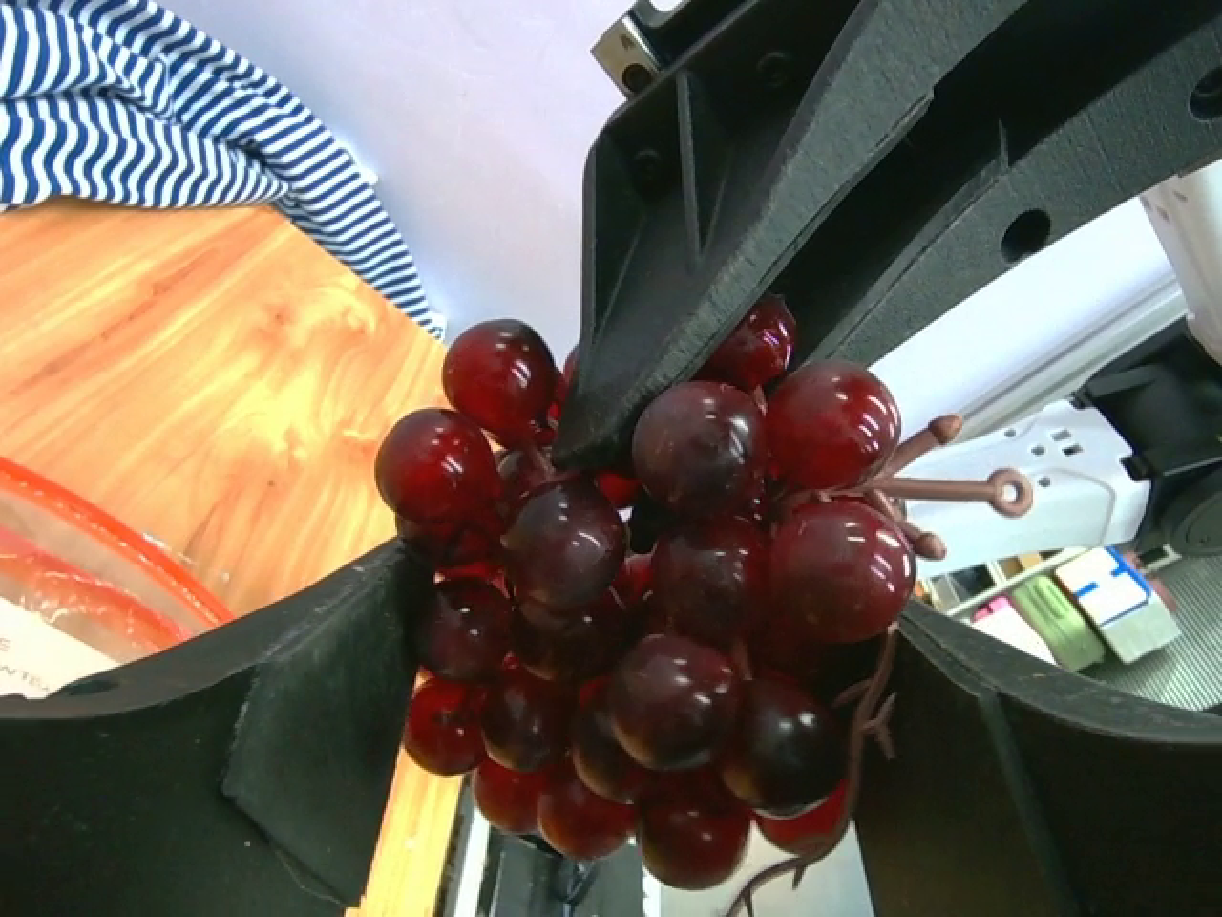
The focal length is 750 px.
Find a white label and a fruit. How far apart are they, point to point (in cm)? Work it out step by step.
White label: pixel (41, 658), depth ≈ 19.0 cm
Fruit: pixel (833, 415), depth ≈ 9.5 cm
Gap in the image plane ≈ 18.6 cm
Depth gap = 19.0 - 9.5 = 9.5 cm
Distance = sqrt(gap in the image plane^2 + depth gap^2) = sqrt(18.6^2 + 9.5^2) = 20.9 cm
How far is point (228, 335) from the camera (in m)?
0.43
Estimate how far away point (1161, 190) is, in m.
0.26
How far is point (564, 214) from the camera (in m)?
0.60
